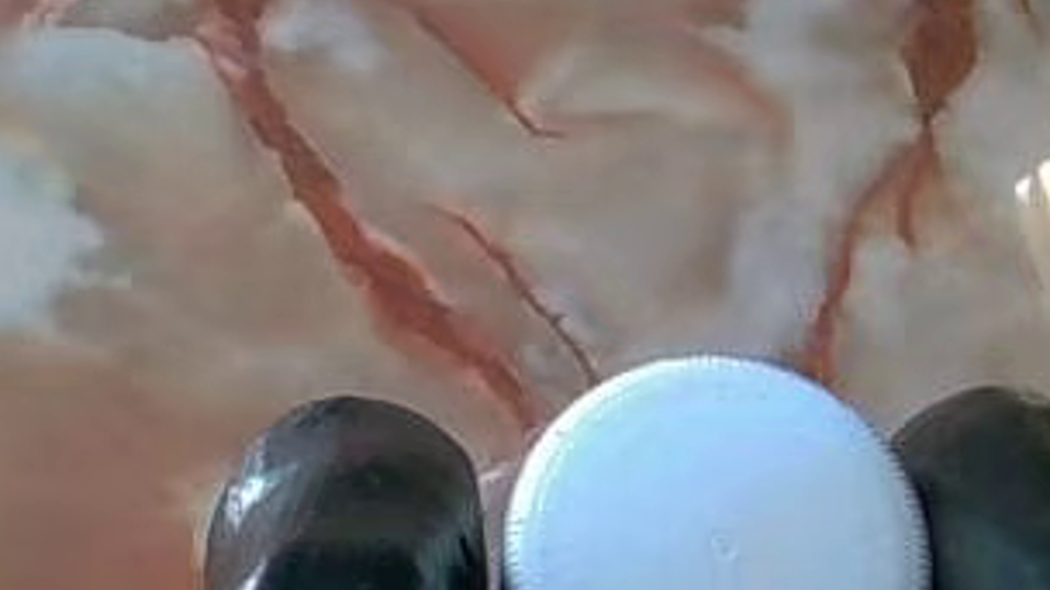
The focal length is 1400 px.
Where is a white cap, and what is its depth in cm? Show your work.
Pixel: (716, 536)
Edge pixels: (506, 572), (927, 572)
Apparent size = 927 - 506 = 421 px
True size: about 2.8 cm
Depth = focal length * true size / apparent size = 1400 * 2.8 / 421 = 9.3 cm
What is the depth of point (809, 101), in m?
0.272
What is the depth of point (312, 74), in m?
0.269
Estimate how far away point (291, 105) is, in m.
0.266
